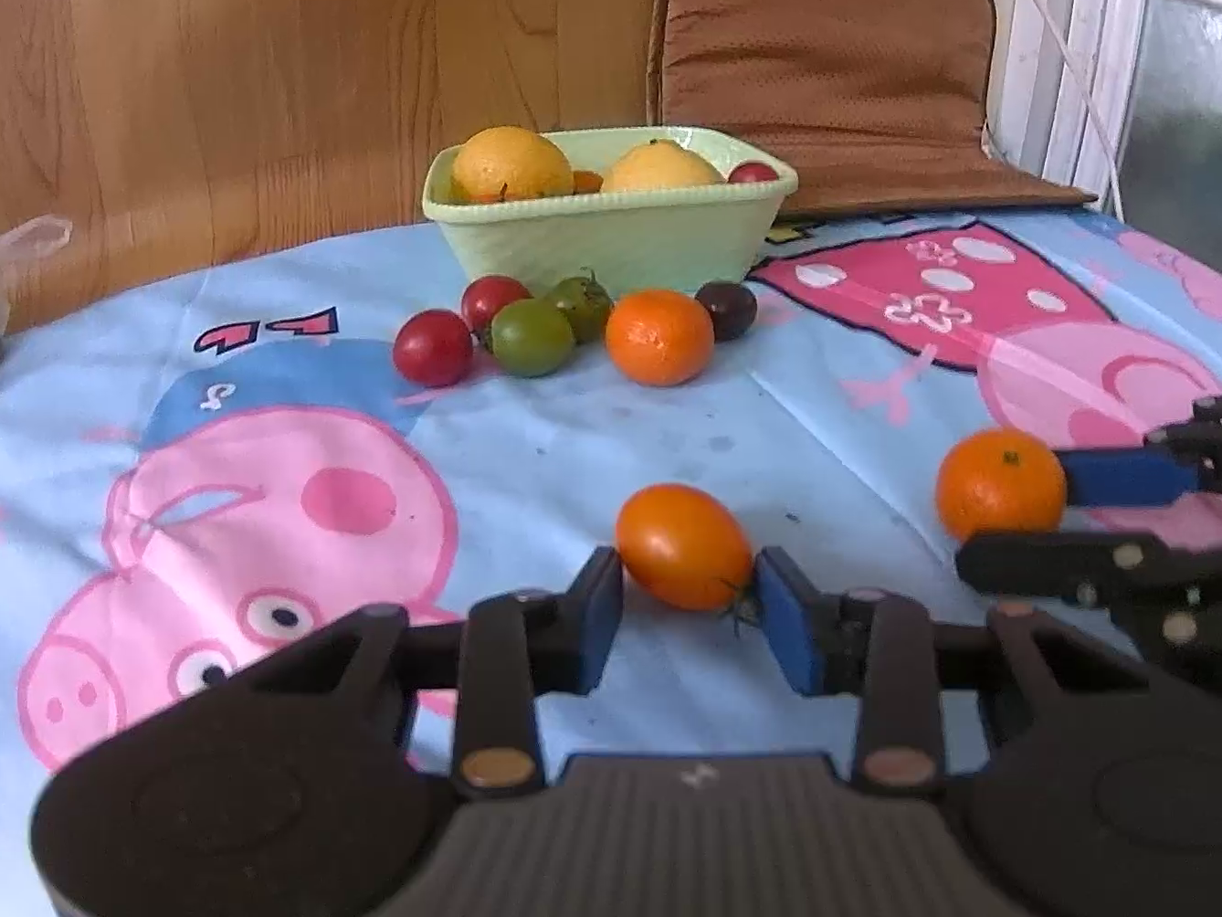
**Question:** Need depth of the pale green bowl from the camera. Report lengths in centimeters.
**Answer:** 27.8 cm or so.

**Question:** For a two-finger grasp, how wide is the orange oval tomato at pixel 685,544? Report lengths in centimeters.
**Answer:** 3.4 cm wide.

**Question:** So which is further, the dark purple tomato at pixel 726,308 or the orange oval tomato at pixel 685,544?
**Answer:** the dark purple tomato

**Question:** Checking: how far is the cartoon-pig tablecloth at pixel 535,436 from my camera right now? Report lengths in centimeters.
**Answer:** 22.1 cm.

